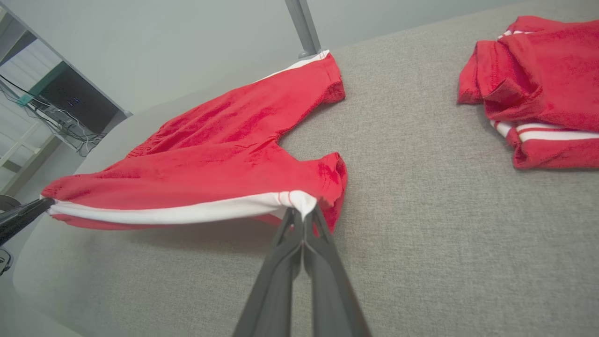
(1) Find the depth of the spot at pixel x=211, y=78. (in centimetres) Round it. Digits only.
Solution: 88
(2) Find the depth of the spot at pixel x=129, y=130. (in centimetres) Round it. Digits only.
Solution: 56
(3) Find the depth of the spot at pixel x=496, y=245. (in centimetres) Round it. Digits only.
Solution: 15
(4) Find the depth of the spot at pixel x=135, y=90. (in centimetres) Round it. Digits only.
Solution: 103
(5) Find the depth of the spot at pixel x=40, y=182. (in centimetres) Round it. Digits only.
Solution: 194
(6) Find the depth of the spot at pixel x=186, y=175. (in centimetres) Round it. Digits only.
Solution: 26
